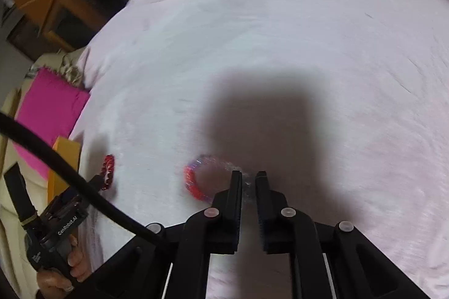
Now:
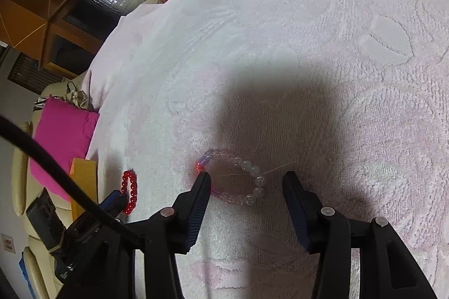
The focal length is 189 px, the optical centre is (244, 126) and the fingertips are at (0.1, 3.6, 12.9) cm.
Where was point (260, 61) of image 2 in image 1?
[281, 76]
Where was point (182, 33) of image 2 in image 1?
[196, 28]
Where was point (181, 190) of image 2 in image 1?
[178, 194]
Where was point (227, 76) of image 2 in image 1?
[245, 84]
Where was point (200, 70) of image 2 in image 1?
[216, 72]
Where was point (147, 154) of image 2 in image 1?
[142, 149]
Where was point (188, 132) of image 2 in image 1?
[192, 134]
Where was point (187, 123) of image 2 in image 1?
[193, 125]
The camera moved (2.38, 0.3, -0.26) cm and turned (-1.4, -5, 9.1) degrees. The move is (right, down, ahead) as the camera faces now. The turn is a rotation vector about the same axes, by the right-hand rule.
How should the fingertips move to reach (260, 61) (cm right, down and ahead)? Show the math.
In image 1: (281, 76)
Lens distortion: small
Corrected for the turn = (281, 76) rotated by (1.4, 5, -9.1) degrees = (290, 63)
Shift in x = 290 - 260 = 30 px
Pixels from centre = 290 - 244 = 46 px
Depth = (focal length * move right - pixels from centre * move ahead) / shift = (189 * 2.38 - 46 * (-0.26)) / 30 = (449.82 - (-11.96)) / 30 = 461.78 / 30 = 15.4 cm
Right of the camera: about 1.4 cm
Down from the camera: about -5.6 cm
From the fingertips = (right, down, depth) - fingertips = (1.4, -5.6, 15.4) - (0.1, 3.6, 12.9) = (1.3, -9.2, 2.5) cm
Between the fingers? no
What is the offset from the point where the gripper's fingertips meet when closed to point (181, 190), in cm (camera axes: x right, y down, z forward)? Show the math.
In image 1: (178, 194)
Lens distortion: small
Corrected for the turn = (178, 194) rotated by (1.4, 5, -9.1) degrees = (207, 195)
Shift in x = 207 - 181 = 26 px
Pixels from centre = 207 - 244 = -37 px
Depth = (focal length * move right - pixels from centre * move ahead) / shift = (189 * 2.38 - (-37) * (-0.26)) / 26 = (449.82 - 9.62) / 26 = 440.2 / 26 = 16.9 cm
Right of the camera: about -6.1 cm
Down from the camera: about 6.2 cm
From the fingertips = (right, down, depth) - fingertips = (-6.1, 6.2, 16.9) - (0.1, 3.6, 12.9) = (-6.2, 2.6, 4.0) cm
Between the fingers? no
